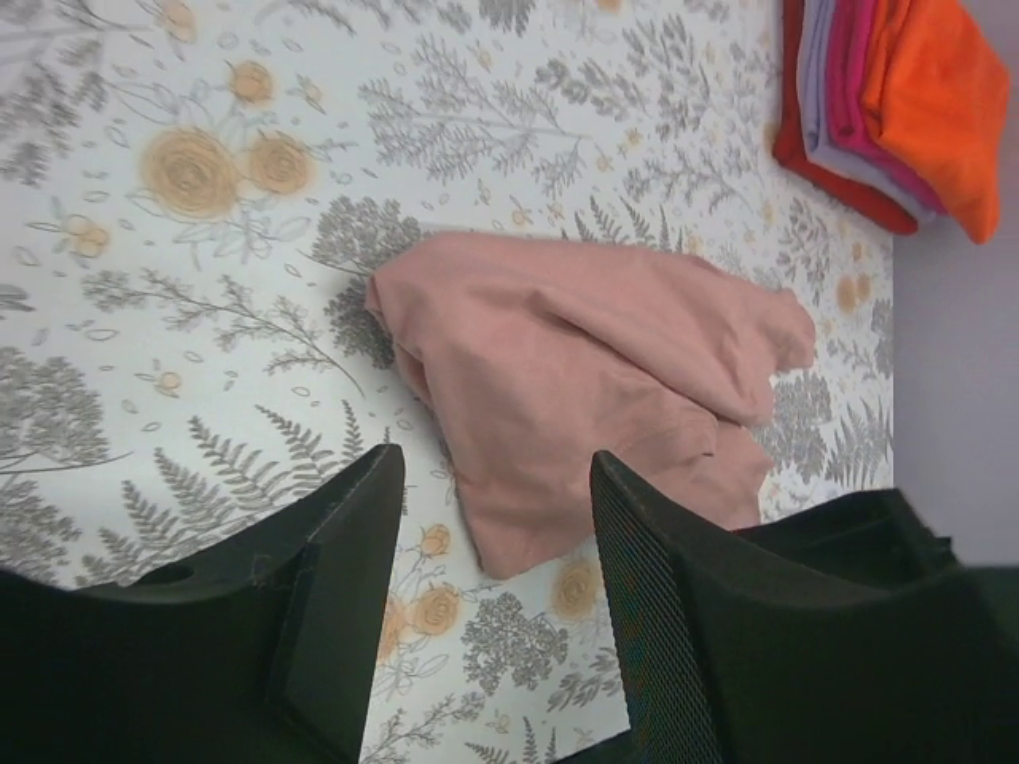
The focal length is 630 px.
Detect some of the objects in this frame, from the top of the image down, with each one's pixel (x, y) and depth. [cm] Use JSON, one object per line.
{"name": "pink cloth", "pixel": [846, 26], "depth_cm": 51.8}
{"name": "folded orange cloth", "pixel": [935, 96], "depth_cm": 52.0}
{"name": "folded magenta cloth", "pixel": [814, 96], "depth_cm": 53.1}
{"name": "folded magenta cloth", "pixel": [788, 148], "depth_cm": 55.0}
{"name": "pink cloth", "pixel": [532, 358], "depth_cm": 32.0}

